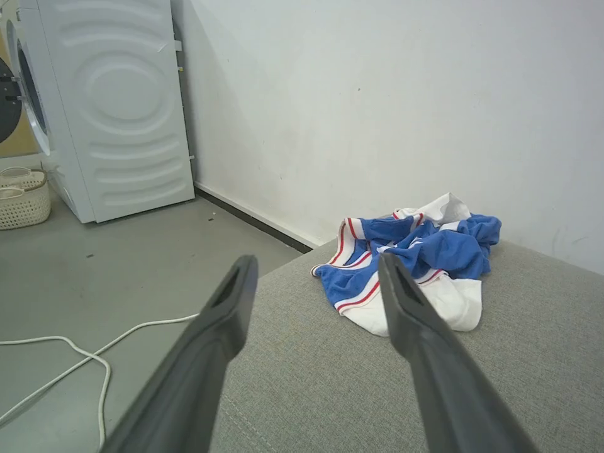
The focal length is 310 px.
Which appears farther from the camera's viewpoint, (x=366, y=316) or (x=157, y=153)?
(x=157, y=153)

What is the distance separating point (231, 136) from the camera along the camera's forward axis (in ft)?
4.309

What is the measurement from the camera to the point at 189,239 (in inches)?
52.71

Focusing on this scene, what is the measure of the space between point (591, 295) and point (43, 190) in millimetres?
1789

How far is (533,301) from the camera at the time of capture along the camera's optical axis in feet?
1.128

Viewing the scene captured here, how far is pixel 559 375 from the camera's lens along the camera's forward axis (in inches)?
10.03

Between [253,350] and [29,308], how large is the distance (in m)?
0.970

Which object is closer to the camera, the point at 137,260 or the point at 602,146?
the point at 602,146

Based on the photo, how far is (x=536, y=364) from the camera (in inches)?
10.49

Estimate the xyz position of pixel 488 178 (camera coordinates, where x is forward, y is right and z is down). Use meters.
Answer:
(0.627, 0.397, -0.102)

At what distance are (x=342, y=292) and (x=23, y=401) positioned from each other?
2.504ft

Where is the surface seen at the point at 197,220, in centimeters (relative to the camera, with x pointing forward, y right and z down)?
(149.5, -48.1, -2.8)

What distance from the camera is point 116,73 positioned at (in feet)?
3.844

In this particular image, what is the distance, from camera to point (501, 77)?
552 millimetres

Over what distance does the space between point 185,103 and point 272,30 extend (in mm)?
731

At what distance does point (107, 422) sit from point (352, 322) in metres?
0.596

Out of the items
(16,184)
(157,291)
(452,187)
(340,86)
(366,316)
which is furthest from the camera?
(16,184)

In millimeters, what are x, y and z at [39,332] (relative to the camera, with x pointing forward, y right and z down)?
(862, -694, 281)

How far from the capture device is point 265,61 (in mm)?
1018

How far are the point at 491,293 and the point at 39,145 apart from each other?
5.796 ft

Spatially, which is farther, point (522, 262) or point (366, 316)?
point (522, 262)

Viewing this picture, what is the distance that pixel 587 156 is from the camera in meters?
0.490

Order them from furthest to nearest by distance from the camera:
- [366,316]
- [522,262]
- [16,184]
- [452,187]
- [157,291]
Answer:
[16,184], [157,291], [452,187], [522,262], [366,316]
